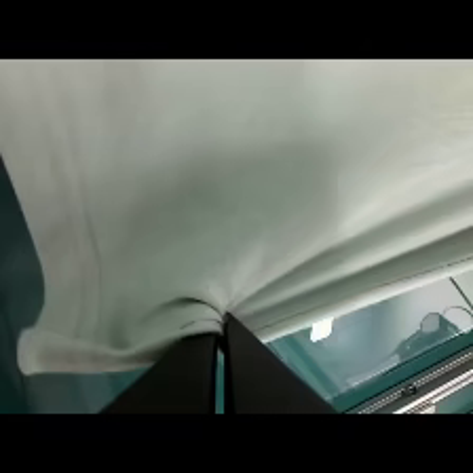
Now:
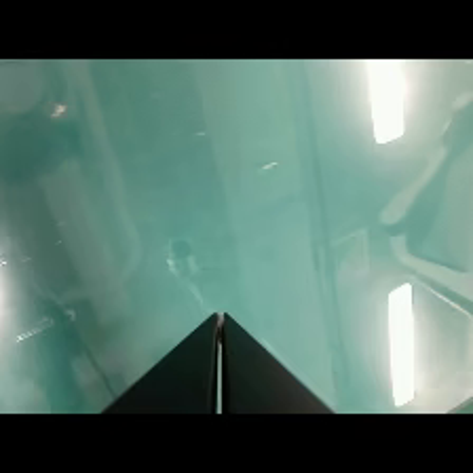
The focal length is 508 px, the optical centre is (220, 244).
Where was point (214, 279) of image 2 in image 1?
out of view
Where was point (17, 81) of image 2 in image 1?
out of view
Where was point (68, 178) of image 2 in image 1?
out of view
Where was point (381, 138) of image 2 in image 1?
out of view
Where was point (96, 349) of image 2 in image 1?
out of view
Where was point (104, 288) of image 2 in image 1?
out of view
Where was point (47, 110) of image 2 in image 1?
out of view
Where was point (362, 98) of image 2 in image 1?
out of view
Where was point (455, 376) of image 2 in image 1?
out of view
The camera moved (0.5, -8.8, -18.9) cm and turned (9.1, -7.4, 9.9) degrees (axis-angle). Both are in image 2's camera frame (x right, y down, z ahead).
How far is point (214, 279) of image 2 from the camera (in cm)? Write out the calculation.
Same point in image 1: out of view, so can't triangulate
Depth ≈ 35.6 cm
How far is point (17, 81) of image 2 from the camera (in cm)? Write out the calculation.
Same point in image 1: out of view, so can't triangulate
Depth ≈ 26.2 cm
